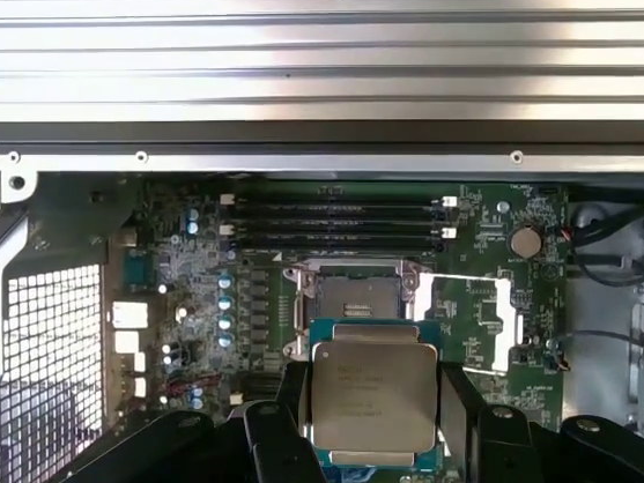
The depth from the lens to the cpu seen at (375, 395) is 15.7cm.
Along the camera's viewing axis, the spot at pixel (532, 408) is 31.4cm out.
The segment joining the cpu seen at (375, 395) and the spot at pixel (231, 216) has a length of 19.1cm.
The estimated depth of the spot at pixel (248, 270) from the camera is 32.4cm.
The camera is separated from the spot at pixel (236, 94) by 34.1cm.
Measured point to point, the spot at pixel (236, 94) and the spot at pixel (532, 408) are 31.2cm apart.
